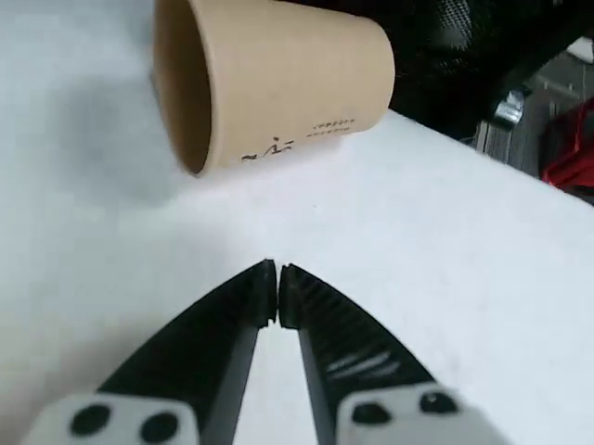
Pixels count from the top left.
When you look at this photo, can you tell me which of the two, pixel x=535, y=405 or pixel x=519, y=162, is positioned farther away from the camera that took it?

Pixel x=519, y=162

